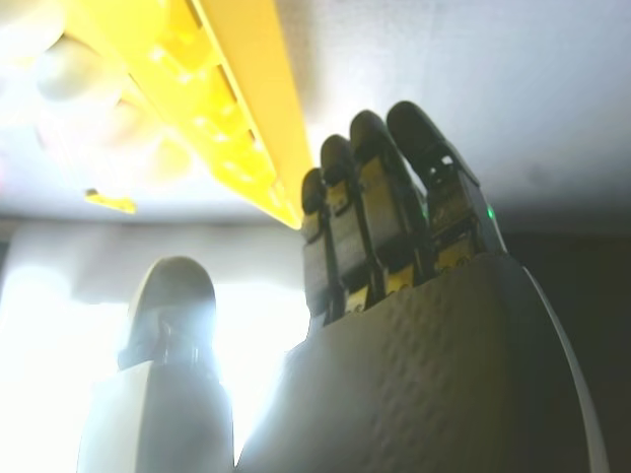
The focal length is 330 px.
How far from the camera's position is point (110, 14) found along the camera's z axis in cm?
16.4

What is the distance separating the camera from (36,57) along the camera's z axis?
0.175 m

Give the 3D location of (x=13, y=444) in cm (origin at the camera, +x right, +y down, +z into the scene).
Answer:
(-38.9, 26.8, 43.2)

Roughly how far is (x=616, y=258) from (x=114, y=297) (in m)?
0.665

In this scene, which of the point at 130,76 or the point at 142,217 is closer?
the point at 130,76

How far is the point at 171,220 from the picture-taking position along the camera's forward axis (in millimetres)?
471

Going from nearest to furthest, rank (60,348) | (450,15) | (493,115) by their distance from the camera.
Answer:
1. (450,15)
2. (493,115)
3. (60,348)

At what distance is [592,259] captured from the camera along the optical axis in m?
0.410

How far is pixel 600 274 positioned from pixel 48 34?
22.32 inches

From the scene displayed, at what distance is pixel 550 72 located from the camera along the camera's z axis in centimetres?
19.5

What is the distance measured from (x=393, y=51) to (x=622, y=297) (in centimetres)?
44.2

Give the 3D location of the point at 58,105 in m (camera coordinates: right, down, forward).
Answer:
(-0.134, -0.068, 0.184)

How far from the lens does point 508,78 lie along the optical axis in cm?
20.3

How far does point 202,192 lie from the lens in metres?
0.388

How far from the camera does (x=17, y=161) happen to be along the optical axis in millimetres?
351

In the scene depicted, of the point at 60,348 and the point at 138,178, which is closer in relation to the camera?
the point at 138,178

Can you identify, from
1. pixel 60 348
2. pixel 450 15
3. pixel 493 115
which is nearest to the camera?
pixel 450 15

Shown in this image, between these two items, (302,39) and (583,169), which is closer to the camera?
(302,39)

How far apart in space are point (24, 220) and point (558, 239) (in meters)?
0.742

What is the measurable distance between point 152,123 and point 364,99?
0.462 feet

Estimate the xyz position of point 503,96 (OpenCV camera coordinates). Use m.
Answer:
(0.124, -0.092, 0.216)

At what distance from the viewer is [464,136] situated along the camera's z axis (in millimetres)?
256

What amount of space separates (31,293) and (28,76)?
407mm
